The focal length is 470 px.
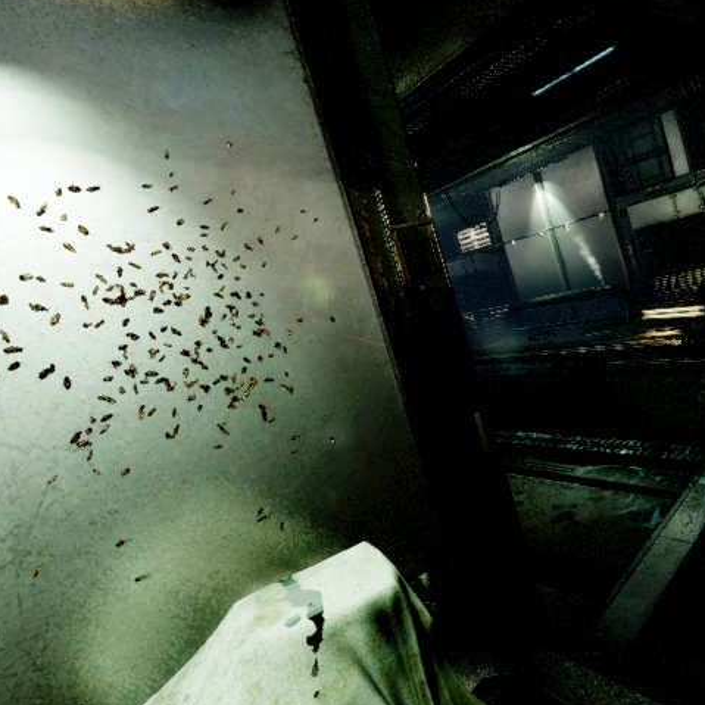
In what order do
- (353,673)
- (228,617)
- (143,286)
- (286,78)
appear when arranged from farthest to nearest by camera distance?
(286,78)
(143,286)
(228,617)
(353,673)

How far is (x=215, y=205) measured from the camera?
1.72 meters

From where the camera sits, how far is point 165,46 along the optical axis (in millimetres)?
1650

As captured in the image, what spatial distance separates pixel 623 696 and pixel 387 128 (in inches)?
99.0

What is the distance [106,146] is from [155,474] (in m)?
1.06

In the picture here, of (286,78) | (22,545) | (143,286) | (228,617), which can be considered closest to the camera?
(228,617)

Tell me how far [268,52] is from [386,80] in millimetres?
616

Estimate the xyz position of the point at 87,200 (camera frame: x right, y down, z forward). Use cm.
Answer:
(-82, -48, 151)

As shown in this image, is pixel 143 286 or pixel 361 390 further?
pixel 361 390

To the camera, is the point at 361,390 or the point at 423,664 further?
the point at 361,390

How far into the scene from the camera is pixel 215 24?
68.9 inches

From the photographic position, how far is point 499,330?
15072 millimetres

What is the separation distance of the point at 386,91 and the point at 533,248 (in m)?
12.2

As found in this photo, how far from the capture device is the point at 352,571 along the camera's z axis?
1.27 meters

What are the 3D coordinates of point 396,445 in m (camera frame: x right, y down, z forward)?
(0.20, 0.39, 2.09)

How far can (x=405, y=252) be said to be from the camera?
7.17 ft

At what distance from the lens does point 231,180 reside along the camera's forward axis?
5.76 ft

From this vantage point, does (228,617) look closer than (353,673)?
No

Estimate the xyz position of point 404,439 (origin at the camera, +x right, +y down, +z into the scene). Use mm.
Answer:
(236, 374, 2109)

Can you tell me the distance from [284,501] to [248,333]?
62 cm

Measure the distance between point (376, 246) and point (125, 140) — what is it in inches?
40.4

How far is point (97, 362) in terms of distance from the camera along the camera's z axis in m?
1.50

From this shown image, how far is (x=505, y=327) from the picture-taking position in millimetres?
14216
